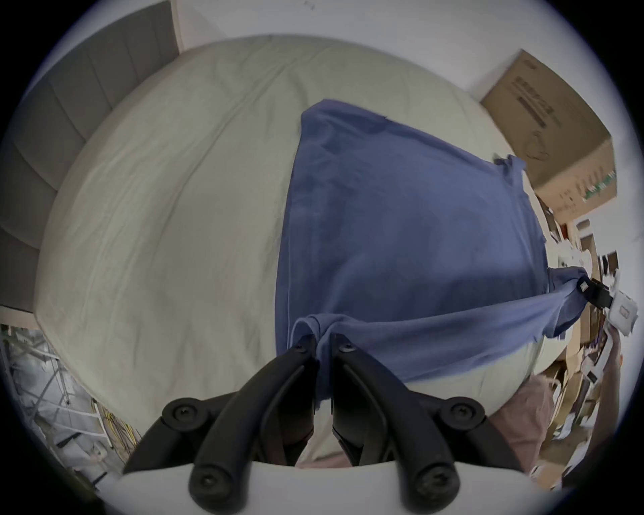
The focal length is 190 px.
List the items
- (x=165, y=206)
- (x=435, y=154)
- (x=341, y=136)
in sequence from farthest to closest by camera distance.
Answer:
(x=435, y=154) → (x=341, y=136) → (x=165, y=206)

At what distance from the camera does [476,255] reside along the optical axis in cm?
21.1

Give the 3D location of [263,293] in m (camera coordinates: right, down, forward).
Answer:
(-0.052, 0.031, 0.162)

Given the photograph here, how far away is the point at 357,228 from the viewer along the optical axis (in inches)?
7.58

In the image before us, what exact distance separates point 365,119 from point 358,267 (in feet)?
0.71

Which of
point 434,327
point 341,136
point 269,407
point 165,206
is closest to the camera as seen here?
point 269,407

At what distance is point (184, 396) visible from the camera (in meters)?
0.12

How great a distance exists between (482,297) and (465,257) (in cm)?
6.3

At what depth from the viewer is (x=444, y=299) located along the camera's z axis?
186 mm

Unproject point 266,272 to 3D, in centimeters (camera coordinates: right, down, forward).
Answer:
(-5.0, 1.3, 16.7)

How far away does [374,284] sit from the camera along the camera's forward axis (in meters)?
0.18

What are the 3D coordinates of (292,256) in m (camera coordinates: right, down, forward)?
(-0.027, -0.002, 0.171)

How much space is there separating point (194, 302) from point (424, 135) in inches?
15.79

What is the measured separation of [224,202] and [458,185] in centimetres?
33.4

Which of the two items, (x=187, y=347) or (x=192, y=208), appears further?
(x=192, y=208)

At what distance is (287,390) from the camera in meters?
0.06

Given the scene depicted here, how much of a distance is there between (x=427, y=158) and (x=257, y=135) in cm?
25.3

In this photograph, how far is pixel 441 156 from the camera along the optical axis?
0.26m

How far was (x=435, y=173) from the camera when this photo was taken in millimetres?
238

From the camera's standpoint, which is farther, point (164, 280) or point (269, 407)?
point (164, 280)

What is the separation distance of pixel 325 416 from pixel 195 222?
0.764 ft

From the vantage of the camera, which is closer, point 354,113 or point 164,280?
point 164,280

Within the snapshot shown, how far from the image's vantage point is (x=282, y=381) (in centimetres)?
6.5
